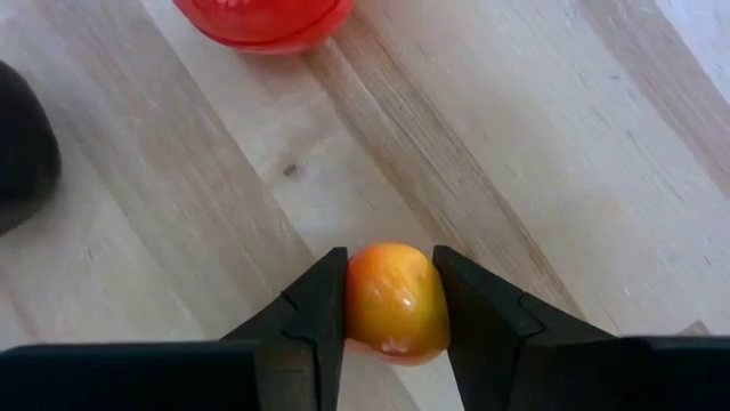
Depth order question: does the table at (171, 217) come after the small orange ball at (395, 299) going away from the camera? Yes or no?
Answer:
yes
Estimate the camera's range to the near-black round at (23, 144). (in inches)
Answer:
3.7 inches
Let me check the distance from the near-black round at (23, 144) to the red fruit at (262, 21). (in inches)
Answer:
2.8 inches
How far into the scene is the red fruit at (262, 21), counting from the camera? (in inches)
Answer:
3.4 inches
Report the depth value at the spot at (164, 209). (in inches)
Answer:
4.7 inches
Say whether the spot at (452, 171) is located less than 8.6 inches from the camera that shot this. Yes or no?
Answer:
yes
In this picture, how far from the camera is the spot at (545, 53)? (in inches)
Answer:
4.5 inches
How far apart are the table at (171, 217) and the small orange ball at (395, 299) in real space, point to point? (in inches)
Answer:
3.1 inches
